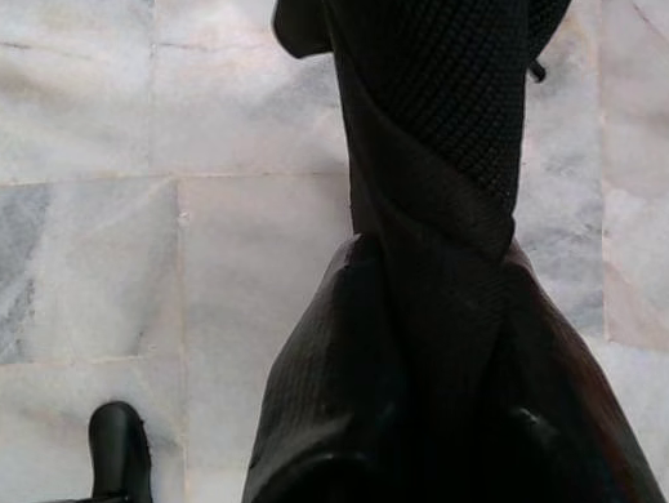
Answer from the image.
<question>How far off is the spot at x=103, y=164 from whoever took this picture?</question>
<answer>approx. 73.0 cm</answer>
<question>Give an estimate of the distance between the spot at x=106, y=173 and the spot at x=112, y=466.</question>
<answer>approx. 38.2 cm</answer>
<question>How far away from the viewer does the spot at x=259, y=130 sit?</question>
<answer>approx. 73.0 cm</answer>
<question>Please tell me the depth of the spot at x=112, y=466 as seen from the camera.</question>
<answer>approx. 64.8 cm</answer>
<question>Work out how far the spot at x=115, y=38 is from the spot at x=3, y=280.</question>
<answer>approx. 36.9 cm</answer>
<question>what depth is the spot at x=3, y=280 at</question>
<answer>approx. 71.5 cm</answer>
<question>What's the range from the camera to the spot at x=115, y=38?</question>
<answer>approx. 75.1 cm</answer>
